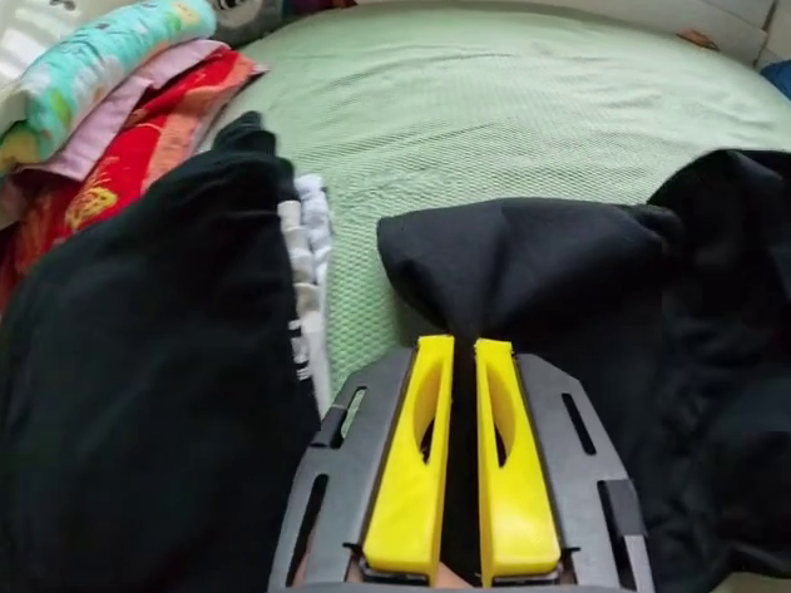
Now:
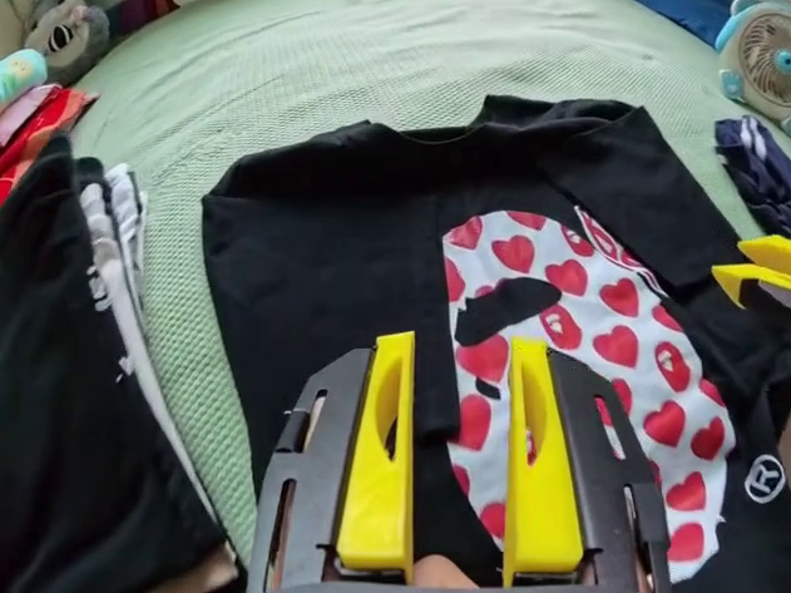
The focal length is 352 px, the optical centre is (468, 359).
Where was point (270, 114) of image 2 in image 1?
[482, 170]
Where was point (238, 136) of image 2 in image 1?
[447, 184]
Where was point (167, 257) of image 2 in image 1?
[358, 306]
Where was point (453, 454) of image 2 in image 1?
out of view
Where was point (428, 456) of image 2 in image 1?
out of view
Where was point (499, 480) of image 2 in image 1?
out of view
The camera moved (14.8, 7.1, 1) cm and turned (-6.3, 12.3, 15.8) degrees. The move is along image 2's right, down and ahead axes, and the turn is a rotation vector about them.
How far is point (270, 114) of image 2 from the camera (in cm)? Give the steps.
Match in image 1: (482, 170)
Lens distortion: too large to triangulate
Depth by eye ≈ 41.7 cm
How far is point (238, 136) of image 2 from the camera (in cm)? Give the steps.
Match in image 1: (447, 184)
Lens distortion: too large to triangulate
Depth by eye ≈ 39.7 cm
